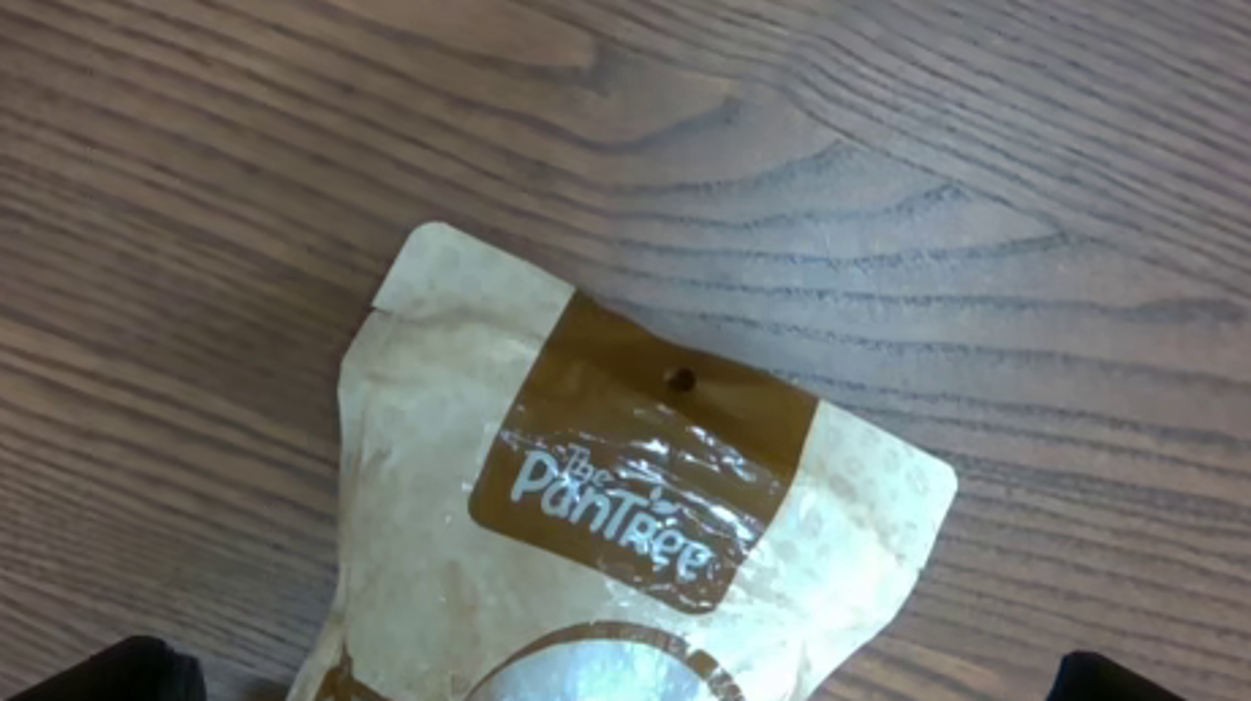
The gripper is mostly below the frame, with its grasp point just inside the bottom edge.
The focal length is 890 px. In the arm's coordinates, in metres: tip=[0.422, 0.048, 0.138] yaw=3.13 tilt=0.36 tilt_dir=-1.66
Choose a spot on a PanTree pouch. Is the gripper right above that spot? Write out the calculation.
PanTree pouch: at (640, 528)
Going straight down, the gripper lands at: (599, 471)
Offset right in the picture ≈ 0.010 m
Offset up in the picture ≈ -0.015 m
Picture right, in the arm's axes = (cos(yaw), sin(yaw)) = (cos(3.13), sin(3.13)) = (-1.000, 0.012)
Picture up, in the arm's axes = (-sin(yaw), cos(yaw)) = (-0.012, -1.000)
Move = offset right * picture right + offset up * picture up = 0.010 * (-1.000, 0.012) + (-0.015) * (-0.012, -1.000) = (-0.010, 0.015) m
Target = tip + move = (0.422, 0.048) + (-0.010, 0.015) = (0.412, 0.063) m
Distance to move = sqrt((-0.010)^2 + 0.015^2) = 0.018 m
Lined up (within 0.02 m)? 0.018 < 0.02, so yes
